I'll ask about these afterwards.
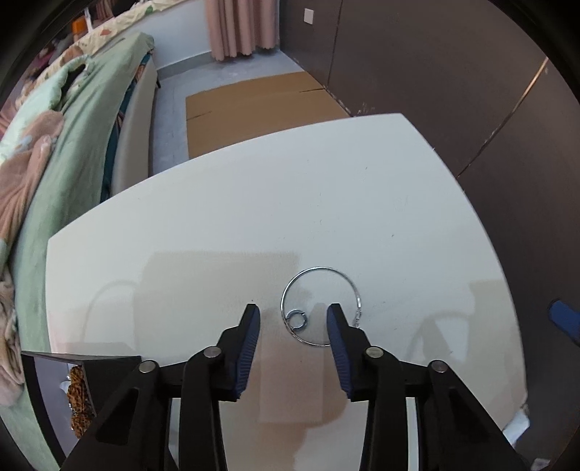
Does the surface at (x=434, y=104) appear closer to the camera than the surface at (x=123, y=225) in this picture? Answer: no
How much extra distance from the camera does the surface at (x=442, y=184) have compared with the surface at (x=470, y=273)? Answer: 2.6 cm.
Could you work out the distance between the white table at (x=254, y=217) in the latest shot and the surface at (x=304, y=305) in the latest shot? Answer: Looks like 6.8 cm.
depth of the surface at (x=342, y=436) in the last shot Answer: I'd estimate 10.6 cm.
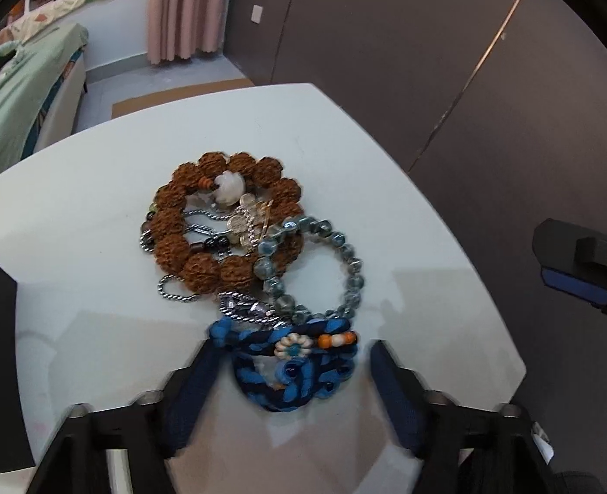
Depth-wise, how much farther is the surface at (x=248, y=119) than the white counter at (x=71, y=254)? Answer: The surface at (x=248, y=119) is 9.5 cm farther back.
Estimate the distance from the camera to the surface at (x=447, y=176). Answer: 51.2 cm from the camera.
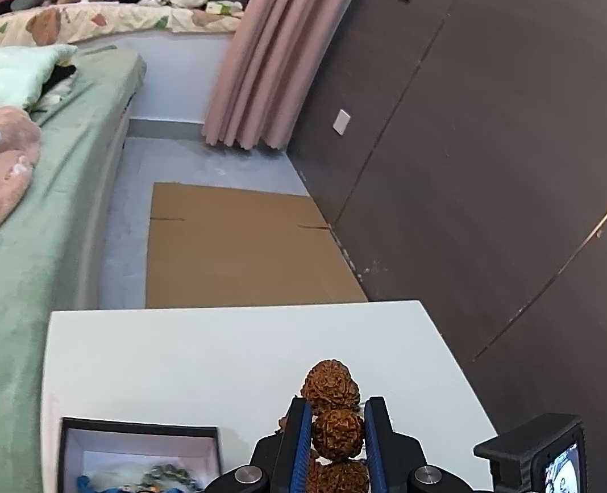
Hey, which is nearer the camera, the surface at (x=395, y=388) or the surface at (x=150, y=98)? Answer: The surface at (x=395, y=388), I think.
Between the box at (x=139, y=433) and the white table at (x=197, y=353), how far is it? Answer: I get 11.6 cm.
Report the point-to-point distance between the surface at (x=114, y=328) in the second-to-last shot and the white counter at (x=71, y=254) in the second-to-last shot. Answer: They're about 5.9 cm apart.
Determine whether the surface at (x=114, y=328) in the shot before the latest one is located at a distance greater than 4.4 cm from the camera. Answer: yes
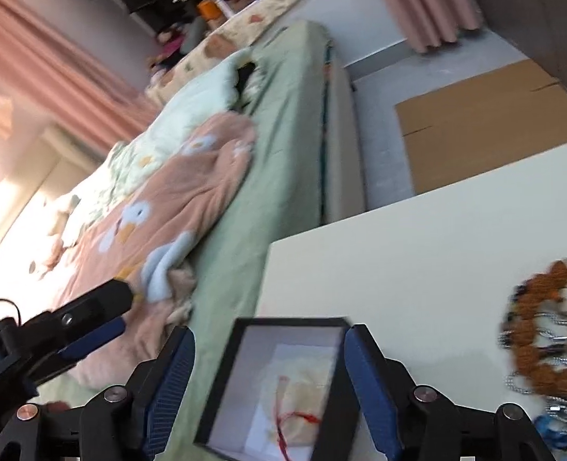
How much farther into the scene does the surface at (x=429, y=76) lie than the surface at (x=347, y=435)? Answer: 101.9 cm farther.
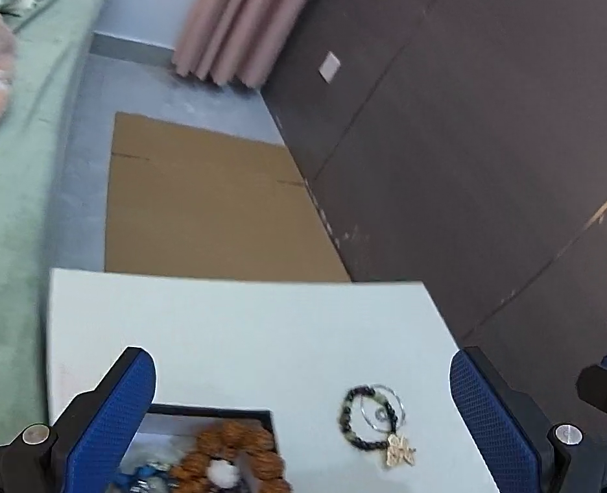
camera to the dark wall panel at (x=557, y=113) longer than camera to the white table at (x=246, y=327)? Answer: yes
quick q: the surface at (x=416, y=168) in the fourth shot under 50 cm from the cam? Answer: no
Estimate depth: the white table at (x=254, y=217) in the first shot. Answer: I'd say 15.2 cm.
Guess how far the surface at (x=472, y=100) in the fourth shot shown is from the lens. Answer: Estimated at 95.1 cm.
